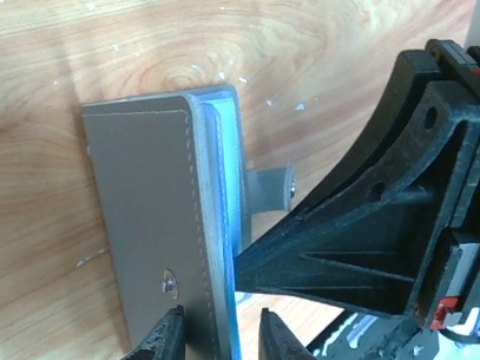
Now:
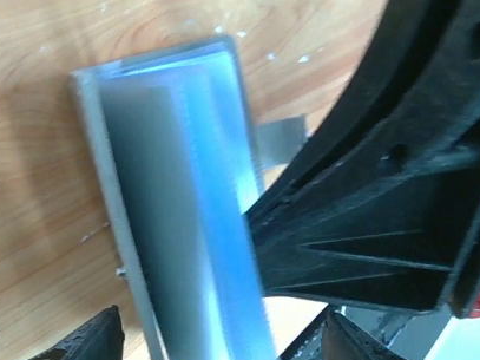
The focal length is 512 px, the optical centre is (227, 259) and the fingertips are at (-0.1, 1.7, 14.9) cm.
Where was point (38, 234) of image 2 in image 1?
[38, 255]
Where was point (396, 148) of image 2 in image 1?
[378, 184]
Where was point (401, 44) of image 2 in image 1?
[390, 120]
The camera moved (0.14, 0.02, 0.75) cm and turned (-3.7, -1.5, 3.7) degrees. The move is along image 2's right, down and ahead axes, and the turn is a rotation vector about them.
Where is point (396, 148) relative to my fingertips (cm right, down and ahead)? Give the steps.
Match in image 1: (378, 184)
Lens distortion: small
Corrected for the turn = (378, 184) rotated by (3.7, 1.5, -3.7) degrees = (388, 139)
Disparity in y = 139 - 148 = -9 px, too small to triangulate
Depth by eye ≈ 13.0 cm
Right of the camera = (x - centre x) × depth / focal length = (396 - 227) × 13.0 / 512 = 4.3 cm
Down from the camera = (y - centre y) × depth / focal length = (148 - 259) × 13.0 / 512 = -2.8 cm
Offset = (right, down, depth) - fingertips = (4.3, -2.8, 13.0) - (-0.1, 1.7, 14.9) = (4.4, -4.5, -1.9) cm
Between the fingers? no
